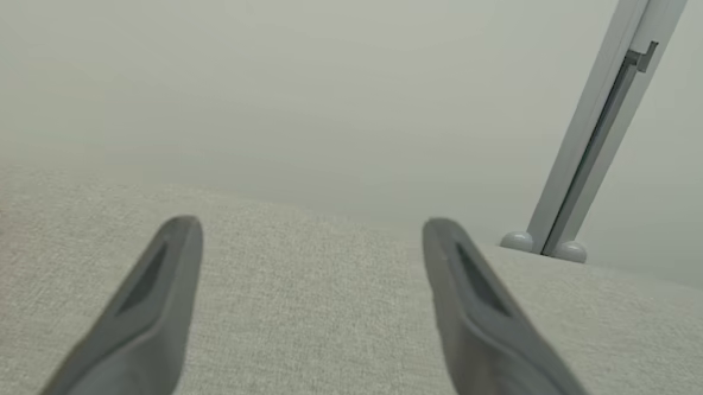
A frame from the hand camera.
is point [543, 231] closer than 40 centimeters to the camera
Write 1 for yes and 0 for no.

0

is point [337, 29] closer than 130 centimeters to the camera
Write 1 for yes and 0 for no.

1

is point [245, 104] closer than 50 centimeters to the camera
Write 1 for yes and 0 for no.

0

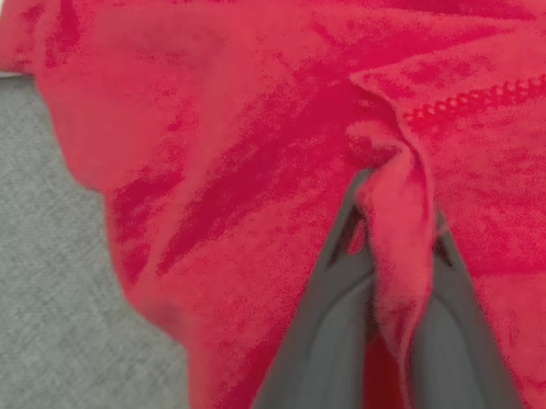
is point [71, 359] closer than 5 centimeters to the camera
Write 1 for yes and 0 for no.

0

is point [184, 22] closer than 6 centimeters to the camera
Write 1 for yes and 0 for no.

0

is point [471, 15] closer than 10 centimeters to the camera
Write 1 for yes and 0 for no.

0

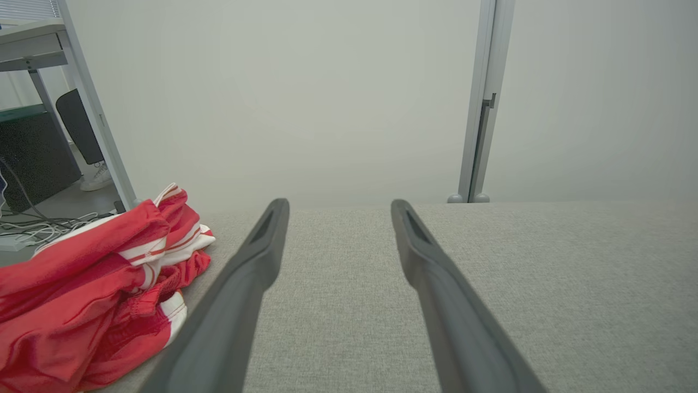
is the metal frame leg at [93, 109] closer than 40 centimeters to the camera
Write 1 for yes and 0 for no.

0

is point [628, 196] closer than 50 centimeters to the camera
Write 1 for yes and 0 for no.

0

is point [596, 172] closer than 40 centimeters to the camera
Write 1 for yes and 0 for no.

0

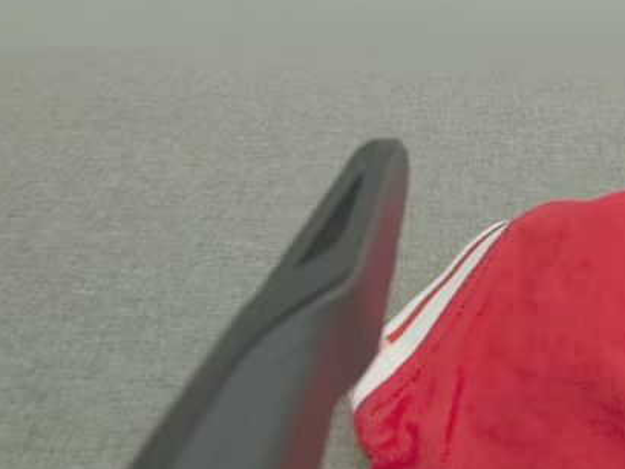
is point [435, 354] closer than 10 centimeters to the camera
Write 1 for yes and 0 for no.

0

is point [418, 330] closer than 10 centimeters to the camera
Write 1 for yes and 0 for no.

0

is point [538, 460] closer than 30 centimeters to the camera
Write 1 for yes and 0 for no.

1

